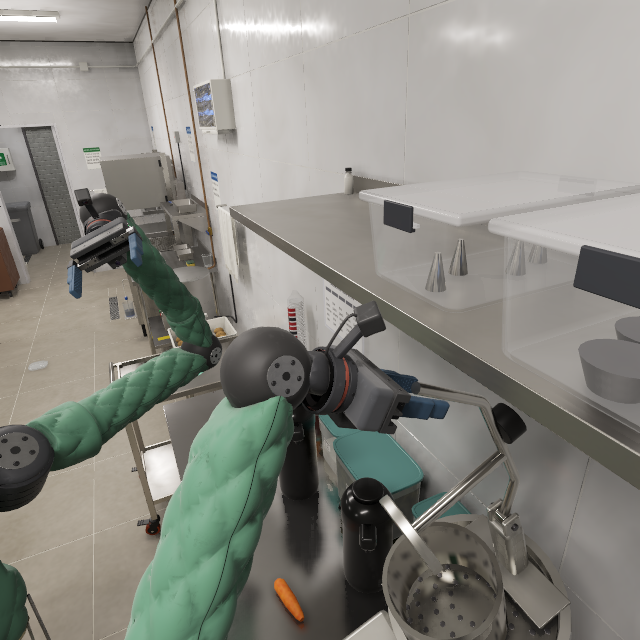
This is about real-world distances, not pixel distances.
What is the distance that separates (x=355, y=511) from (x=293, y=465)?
1.228 feet

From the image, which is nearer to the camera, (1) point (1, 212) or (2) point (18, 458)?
(2) point (18, 458)

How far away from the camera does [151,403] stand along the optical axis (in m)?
1.087

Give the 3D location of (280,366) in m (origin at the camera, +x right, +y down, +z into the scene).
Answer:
(-0.035, 0.041, 0.389)

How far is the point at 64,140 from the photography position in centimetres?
601.4

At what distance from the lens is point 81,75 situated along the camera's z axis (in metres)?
5.836

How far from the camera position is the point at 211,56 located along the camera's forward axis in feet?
8.416

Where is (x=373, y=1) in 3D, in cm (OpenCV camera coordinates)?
(13.3, -79.3, 110.4)

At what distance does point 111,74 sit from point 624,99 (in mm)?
6921

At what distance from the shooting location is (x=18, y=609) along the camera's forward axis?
0.821 metres

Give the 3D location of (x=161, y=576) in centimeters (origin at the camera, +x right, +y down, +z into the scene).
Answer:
(-12.7, 20.6, 35.5)

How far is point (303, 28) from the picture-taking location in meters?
1.470

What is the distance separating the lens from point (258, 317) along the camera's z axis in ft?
9.497

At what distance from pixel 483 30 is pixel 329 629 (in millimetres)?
1373

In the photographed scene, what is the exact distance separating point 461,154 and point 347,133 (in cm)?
51.5

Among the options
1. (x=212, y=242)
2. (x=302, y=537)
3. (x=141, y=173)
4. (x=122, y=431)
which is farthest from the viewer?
(x=141, y=173)

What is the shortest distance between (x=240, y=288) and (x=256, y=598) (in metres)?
2.269

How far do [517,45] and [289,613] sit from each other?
1361 mm

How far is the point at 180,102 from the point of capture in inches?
147.96

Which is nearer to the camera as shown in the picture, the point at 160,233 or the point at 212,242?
the point at 212,242

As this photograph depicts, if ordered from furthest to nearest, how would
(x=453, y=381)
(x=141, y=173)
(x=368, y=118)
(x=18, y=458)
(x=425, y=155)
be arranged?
(x=141, y=173), (x=368, y=118), (x=453, y=381), (x=425, y=155), (x=18, y=458)

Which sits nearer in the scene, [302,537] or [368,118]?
[368,118]

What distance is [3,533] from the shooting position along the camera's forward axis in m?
2.464
